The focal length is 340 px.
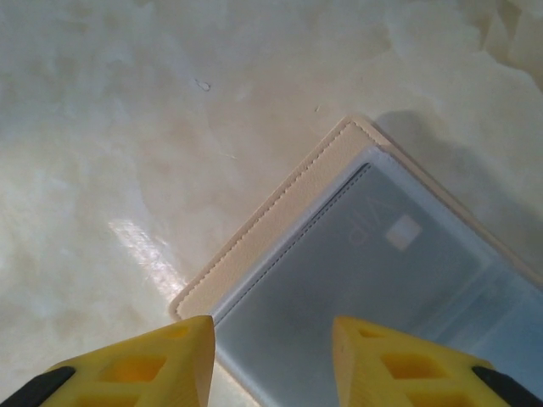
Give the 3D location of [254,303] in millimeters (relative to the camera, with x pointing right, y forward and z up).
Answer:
(-6, 123, -36)

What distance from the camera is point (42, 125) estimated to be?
147 mm

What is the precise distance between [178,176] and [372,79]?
3.42 inches

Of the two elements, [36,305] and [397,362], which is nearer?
[397,362]

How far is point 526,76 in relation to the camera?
123 millimetres

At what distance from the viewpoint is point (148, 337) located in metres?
0.076

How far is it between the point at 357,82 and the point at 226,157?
60 mm

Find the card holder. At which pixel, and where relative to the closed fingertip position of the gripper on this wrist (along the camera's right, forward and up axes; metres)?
[280, 220], offset (0.003, 0.038, 0.030)

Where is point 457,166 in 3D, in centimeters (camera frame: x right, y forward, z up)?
(7.0, 12.5, 1.5)

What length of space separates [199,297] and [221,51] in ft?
0.334

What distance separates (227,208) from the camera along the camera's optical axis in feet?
0.442

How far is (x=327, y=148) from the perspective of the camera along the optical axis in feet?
0.430

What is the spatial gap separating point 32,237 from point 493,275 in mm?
183

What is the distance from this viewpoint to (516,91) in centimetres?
12.4

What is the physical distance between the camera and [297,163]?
0.132 metres

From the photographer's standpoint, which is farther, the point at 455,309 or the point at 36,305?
the point at 36,305

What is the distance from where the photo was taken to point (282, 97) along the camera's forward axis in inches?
5.30

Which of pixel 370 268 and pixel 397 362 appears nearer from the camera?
pixel 397 362
